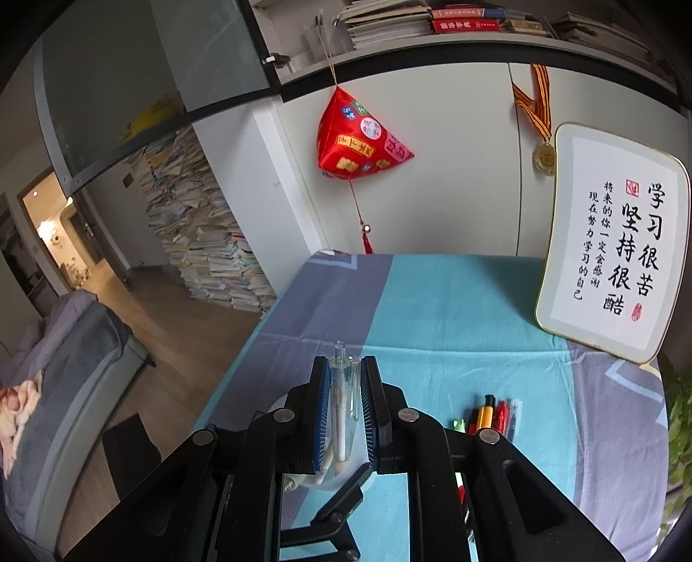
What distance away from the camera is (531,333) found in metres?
0.252

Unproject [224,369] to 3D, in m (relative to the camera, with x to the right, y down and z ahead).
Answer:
(-0.530, 0.328, 1.062)

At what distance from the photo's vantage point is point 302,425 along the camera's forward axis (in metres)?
0.078

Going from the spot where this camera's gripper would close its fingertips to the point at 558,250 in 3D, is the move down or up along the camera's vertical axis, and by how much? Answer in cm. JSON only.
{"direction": "up", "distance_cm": 8.4}

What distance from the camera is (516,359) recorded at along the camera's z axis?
23.8 cm

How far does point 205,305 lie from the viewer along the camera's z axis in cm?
147.8

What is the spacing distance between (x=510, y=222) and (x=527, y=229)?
4.4cm

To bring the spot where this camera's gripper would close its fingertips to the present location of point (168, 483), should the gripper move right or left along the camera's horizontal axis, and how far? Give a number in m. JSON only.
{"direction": "left", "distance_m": 0.048}

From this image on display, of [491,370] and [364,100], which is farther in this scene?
[364,100]

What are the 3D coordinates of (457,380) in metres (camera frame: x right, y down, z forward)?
(0.117, 0.088, 0.248)

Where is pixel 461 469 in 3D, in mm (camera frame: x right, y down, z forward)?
(36, 54, 64)

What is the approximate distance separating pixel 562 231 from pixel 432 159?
0.347m

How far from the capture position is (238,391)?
1.029ft

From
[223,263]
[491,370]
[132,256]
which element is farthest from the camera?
[132,256]

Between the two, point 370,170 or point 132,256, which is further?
point 132,256

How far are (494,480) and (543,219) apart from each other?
0.605 meters

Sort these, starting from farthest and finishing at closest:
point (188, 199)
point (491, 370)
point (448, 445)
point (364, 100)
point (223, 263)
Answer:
point (223, 263)
point (188, 199)
point (364, 100)
point (491, 370)
point (448, 445)

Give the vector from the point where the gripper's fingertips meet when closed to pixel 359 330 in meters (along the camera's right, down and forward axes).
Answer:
(0.018, 0.009, 0.208)

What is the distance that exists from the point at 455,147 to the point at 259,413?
0.561 m

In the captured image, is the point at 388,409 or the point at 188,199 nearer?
the point at 388,409

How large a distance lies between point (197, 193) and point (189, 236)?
329 mm

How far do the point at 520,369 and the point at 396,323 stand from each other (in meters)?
0.163

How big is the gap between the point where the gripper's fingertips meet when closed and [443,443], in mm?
71

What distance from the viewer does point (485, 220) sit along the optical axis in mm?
520

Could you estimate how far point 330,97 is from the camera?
17.77 inches

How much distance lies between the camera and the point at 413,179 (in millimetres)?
527

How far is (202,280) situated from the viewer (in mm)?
1344
